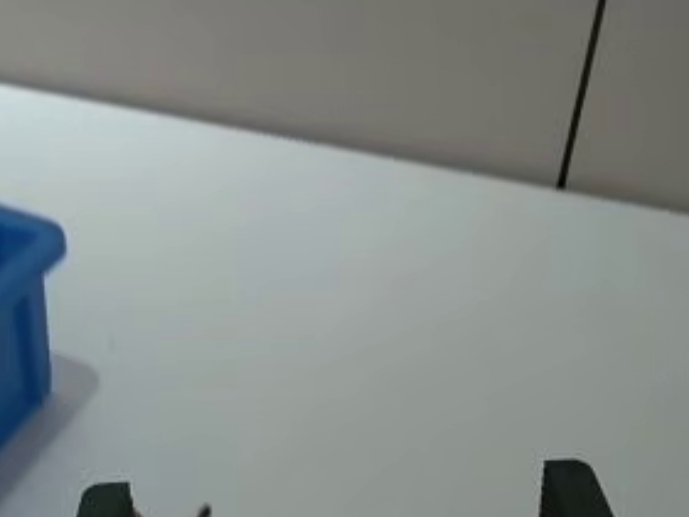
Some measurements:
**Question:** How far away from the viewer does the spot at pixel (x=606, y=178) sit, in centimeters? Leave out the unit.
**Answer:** 55.4

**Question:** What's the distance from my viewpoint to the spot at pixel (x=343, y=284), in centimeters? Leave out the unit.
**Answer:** 45.9

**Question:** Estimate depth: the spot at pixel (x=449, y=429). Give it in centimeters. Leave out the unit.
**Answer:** 38.0

